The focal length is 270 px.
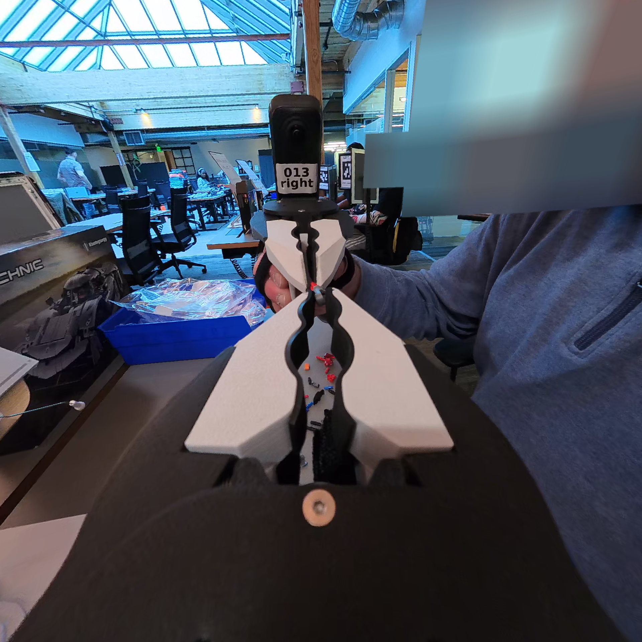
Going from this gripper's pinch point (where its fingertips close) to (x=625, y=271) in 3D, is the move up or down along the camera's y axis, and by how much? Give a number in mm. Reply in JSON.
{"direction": "up", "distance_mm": 27}

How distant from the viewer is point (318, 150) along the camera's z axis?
0.244m

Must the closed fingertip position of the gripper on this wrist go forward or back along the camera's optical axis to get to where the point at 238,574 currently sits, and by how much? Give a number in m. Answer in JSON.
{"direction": "back", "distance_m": 0.110}

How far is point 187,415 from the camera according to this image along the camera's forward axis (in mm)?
70

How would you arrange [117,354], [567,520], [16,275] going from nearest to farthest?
[567,520] → [16,275] → [117,354]

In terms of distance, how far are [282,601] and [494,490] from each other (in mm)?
45

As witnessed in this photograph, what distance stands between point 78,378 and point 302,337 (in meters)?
0.594

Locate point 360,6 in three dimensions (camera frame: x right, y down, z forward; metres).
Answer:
(0.629, -4.949, 4.239)

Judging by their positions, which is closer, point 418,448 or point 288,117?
point 418,448

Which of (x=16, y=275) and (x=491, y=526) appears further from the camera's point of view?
(x=16, y=275)

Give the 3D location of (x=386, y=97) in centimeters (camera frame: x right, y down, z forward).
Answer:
(103.4, -355.9, 428.2)

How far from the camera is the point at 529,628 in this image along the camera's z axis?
37 mm

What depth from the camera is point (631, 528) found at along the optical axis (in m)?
0.233

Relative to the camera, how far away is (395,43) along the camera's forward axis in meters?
3.750

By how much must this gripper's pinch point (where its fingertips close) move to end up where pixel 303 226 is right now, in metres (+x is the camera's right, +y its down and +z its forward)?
(-0.017, -0.071, 0.095)

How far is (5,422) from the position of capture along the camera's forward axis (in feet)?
0.794

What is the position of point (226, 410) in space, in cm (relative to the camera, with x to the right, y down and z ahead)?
(-2.5, 2.4, 7.2)

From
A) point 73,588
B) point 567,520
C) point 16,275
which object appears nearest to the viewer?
point 73,588

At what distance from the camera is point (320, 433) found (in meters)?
0.397

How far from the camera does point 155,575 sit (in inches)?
1.63

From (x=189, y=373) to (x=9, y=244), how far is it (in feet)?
1.160

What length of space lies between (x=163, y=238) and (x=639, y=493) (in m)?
3.710

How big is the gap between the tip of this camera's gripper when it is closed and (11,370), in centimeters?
34.8

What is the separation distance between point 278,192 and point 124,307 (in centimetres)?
46.3

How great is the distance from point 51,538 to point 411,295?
54.5cm

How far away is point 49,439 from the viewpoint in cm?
41.7

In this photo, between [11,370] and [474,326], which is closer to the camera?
[11,370]
